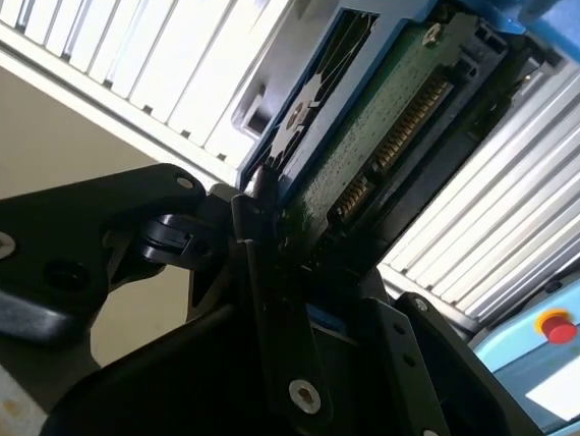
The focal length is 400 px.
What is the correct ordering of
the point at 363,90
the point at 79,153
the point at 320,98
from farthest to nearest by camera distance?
the point at 79,153 > the point at 320,98 > the point at 363,90

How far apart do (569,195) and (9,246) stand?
0.482m

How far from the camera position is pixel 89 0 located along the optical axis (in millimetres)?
330

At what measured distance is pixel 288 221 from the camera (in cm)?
12.1

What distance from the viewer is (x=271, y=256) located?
9.5cm

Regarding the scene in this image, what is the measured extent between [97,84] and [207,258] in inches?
12.82

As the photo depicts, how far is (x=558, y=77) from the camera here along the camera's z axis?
0.362 meters

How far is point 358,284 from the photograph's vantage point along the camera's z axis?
0.109 metres

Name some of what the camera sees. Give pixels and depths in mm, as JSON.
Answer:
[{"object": "exposed circuit board", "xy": [380, 131], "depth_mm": 98}]

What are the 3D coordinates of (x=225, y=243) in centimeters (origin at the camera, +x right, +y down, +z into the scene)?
(-1.7, 0.7, 10.6)

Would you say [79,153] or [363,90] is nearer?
[363,90]

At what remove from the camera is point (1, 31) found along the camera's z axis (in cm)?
34.0

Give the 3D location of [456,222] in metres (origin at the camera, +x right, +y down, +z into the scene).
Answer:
(0.176, 0.005, 0.428)

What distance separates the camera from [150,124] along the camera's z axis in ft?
1.239

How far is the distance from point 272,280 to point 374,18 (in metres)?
0.097

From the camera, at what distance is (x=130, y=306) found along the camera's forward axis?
1478 mm

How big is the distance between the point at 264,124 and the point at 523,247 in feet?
1.022

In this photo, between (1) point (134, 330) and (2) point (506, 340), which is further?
(1) point (134, 330)
